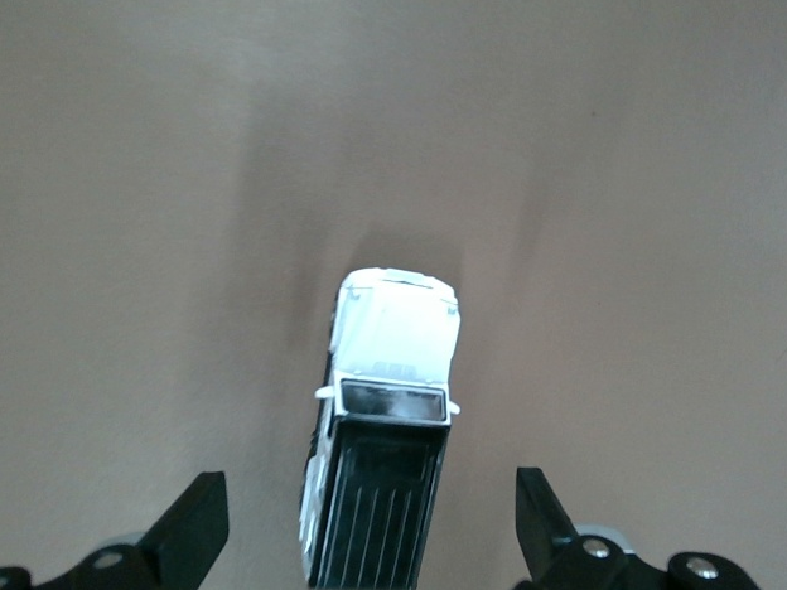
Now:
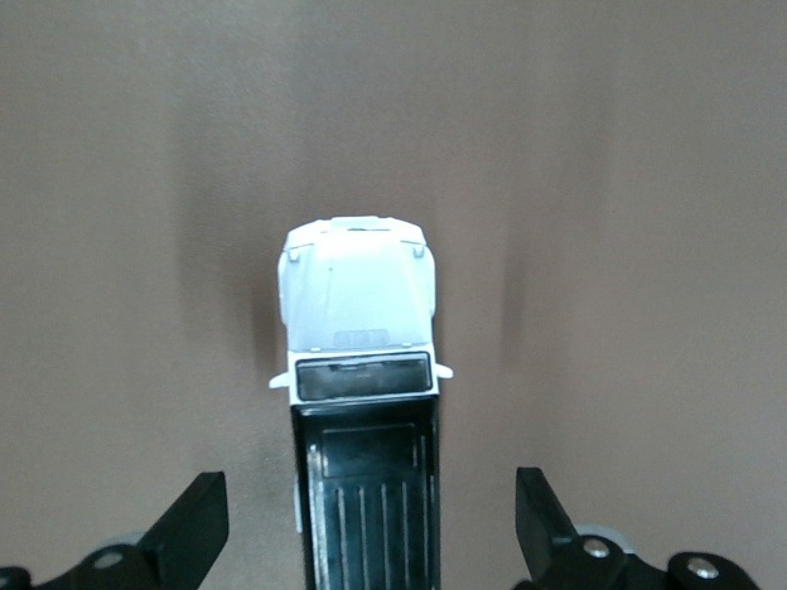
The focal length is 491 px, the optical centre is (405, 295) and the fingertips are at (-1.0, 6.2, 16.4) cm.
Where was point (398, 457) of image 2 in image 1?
[410, 469]
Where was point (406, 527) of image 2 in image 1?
[403, 527]
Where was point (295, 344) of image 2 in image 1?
[342, 365]
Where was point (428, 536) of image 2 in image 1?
[418, 538]
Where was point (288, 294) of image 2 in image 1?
[344, 323]
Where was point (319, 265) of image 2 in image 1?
[375, 306]
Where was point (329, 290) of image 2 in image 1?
[378, 327]
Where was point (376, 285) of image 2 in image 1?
[415, 331]
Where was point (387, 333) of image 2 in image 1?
[415, 369]
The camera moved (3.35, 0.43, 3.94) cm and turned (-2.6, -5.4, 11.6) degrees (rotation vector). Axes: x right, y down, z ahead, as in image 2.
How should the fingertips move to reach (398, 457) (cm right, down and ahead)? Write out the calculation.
Same point in image 1: (410, 469)
Lens distortion: small
Corrected for the turn = (410, 469) rotated by (2.6, 5.4, -11.6) degrees = (488, 437)
Disparity in x = 488 - 398 = 90 px
Pixels from centre = 488 - 405 = 83 px
Depth = (focal length * move right - pixels from centre * move ahead) / disparity = (491 * 3.35 - 83 * 3.94) / 90 = (1644.85 - 327.02) / 90 = 1317.83 / 90 = 14.6 cm
Right of the camera = (x - centre x) * depth / focal length = (398 - 405) * 14.6 / 491 = -0.2 cm
Down from the camera = (y - centre y) * depth / focal length = (457 - 295) * 14.6 / 491 = 4.8 cm
From the fingertips = (right, down, depth) - fingertips = (-0.2, 4.8, 14.6) - (-1.0, 6.2, 16.4) = (0.8, -1.4, -1.8) cm
Is that point where the fingertips would close? maybe
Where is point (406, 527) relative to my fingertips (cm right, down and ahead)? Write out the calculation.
Same point in image 1: (403, 527)
Lens distortion: small
Corrected for the turn = (403, 527) rotated by (2.6, 5.4, -11.6) degrees = (493, 493)
Disparity in x = 493 - 406 = 87 px
Pixels from centre = 493 - 405 = 88 px
Depth = (focal length * move right - pixels from centre * move ahead) / disparity = (491 * 3.35 - 88 * 3.94) / 87 = (1644.85 - 346.72) / 87 = 1298.13 / 87 = 14.9 cm
Right of the camera = (x - centre x) * depth / focal length = (406 - 405) * 14.9 / 491 = 0.0 cm
Down from the camera = (y - centre y) * depth / focal length = (527 - 295) * 14.9 / 491 = 7.0 cm
From the fingertips = (right, down, depth) - fingertips = (0.0, 7.0, 14.9) - (-1.0, 6.2, 16.4) = (1.0, 0.8, -1.5) cm
Is that point where the fingertips would close? yes
